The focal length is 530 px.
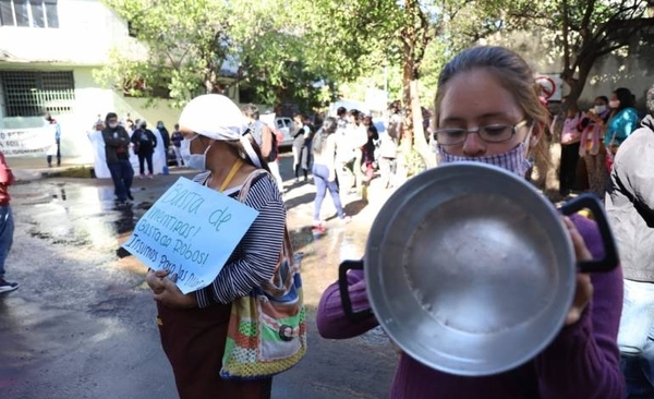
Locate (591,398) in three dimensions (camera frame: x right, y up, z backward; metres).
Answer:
(0.49, -0.37, -0.99)

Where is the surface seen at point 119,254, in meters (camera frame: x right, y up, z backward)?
(-0.96, -0.25, -2.45)

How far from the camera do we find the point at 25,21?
70.9 ft

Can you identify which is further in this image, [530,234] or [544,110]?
[544,110]

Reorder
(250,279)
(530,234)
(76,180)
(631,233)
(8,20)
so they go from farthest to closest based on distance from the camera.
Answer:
(8,20) → (76,180) → (631,233) → (250,279) → (530,234)

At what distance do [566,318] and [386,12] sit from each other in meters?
7.69

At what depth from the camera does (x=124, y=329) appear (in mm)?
4723

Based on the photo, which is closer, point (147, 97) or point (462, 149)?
point (462, 149)

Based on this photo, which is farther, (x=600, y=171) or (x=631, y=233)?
(x=600, y=171)

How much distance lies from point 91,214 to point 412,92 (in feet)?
21.3

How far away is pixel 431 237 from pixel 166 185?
13866 millimetres

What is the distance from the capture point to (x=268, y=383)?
2.36 m

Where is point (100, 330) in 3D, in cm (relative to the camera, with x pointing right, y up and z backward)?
(-201, -117, -473)

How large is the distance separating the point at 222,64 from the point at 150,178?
34.0 feet

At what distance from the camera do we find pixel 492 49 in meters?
1.24

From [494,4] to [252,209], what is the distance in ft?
26.6

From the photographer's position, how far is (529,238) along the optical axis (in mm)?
900

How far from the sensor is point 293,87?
1184 inches

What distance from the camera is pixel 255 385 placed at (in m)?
2.25

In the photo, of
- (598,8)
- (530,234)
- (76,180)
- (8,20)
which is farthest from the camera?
(8,20)

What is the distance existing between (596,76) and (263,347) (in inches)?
448

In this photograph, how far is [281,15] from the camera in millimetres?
19328

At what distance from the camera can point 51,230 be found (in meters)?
8.76
